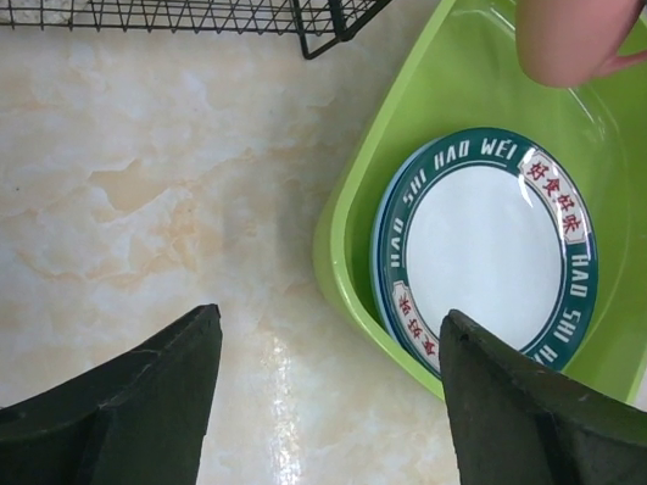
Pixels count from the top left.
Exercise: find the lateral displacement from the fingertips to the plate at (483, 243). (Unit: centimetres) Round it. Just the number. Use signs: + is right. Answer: 12
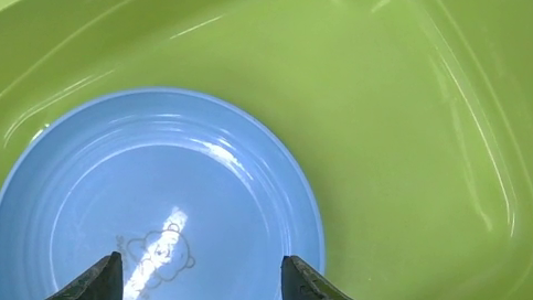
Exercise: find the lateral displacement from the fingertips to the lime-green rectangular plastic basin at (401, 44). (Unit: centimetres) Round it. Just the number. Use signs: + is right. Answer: 13
